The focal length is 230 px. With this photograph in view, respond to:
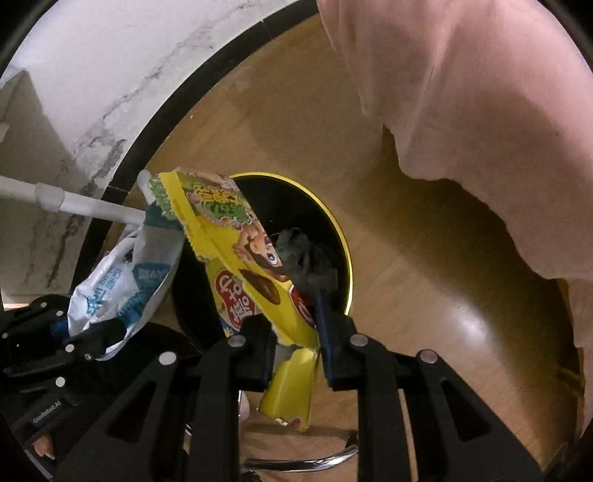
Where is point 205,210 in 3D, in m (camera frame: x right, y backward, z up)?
(-0.049, -0.116, 0.019)

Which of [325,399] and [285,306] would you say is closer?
[285,306]

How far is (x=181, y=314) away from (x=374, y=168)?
1.435 feet

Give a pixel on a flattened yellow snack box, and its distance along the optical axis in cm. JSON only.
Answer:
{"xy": [237, 267], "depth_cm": 10.5}

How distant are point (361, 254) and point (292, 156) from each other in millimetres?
269

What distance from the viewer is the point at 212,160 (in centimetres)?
58.2

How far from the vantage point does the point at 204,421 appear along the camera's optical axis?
42 millimetres

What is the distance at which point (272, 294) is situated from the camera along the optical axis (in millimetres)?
108

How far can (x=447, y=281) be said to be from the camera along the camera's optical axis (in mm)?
371

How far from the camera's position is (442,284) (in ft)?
1.227

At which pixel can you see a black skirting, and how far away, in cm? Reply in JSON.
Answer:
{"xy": [180, 98], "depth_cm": 62.1}

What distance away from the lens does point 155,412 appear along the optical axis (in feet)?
0.136

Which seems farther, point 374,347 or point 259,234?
point 259,234

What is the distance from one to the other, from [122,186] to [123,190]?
0.058 feet

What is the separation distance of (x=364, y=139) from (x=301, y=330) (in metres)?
0.463

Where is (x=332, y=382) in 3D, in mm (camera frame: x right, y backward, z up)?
(12, -67, -46)

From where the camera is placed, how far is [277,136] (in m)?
0.519

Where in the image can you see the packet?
(126,282)

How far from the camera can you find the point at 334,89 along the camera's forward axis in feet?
1.560

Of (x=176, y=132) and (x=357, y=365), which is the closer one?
(x=357, y=365)
